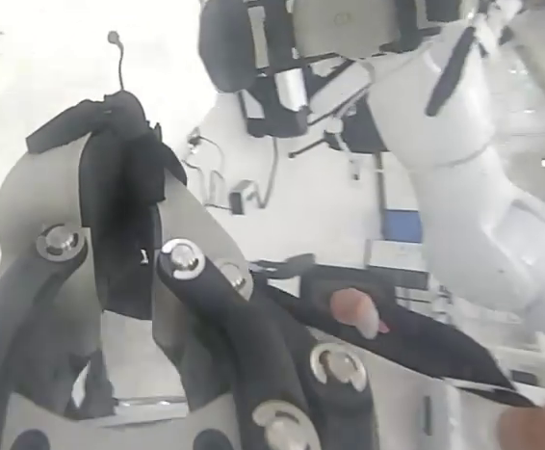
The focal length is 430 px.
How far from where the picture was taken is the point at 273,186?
3.009 metres

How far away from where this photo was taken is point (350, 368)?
86 millimetres

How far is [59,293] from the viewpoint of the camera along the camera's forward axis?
7.9 cm

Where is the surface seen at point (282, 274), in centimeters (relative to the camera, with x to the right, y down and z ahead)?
(0.7, 12.8, 134.2)

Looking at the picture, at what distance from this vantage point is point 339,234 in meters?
4.523

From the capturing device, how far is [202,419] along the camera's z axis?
7.0 cm

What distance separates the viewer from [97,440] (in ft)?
0.204

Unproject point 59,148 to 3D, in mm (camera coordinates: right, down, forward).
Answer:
(-58, -20, 105)

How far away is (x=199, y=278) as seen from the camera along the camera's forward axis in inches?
3.54

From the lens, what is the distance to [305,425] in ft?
0.234

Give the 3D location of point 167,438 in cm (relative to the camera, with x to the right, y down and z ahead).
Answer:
(-1.6, 3.0, 6.6)

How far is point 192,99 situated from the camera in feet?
1.964

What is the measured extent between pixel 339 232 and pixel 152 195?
4.459 metres
